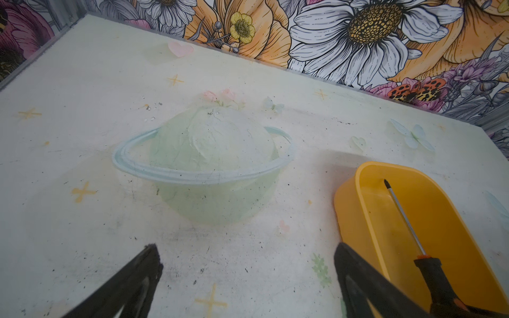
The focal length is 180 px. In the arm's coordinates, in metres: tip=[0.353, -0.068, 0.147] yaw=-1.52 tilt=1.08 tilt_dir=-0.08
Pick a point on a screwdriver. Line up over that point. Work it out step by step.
Screwdriver: pixel (444, 296)
Spot straight below the gripper: (217, 272)
Error right in the picture ~ 0.243 m
Error up in the picture ~ -0.023 m
Picture right, in the arm's axes = (cos(yaw), sin(yaw)) = (cos(-1.52), sin(-1.52)) = (0.051, -0.999)
Picture up, in the arm's axes = (-sin(yaw), cos(yaw)) = (0.999, 0.051)
Move = error right * picture right + error up * picture up = 0.243 * (0.051, -0.999) + (-0.023) * (0.999, 0.051) = (-0.011, -0.244) m
New position = tip + move = (0.353, -0.068) + (-0.011, -0.244) = (0.342, -0.312) m
Distance to move = sqrt((-0.011)**2 + (-0.244)**2) = 0.244 m
Lined up already (within 0.02 m)? 0.244 >= 0.02, so no
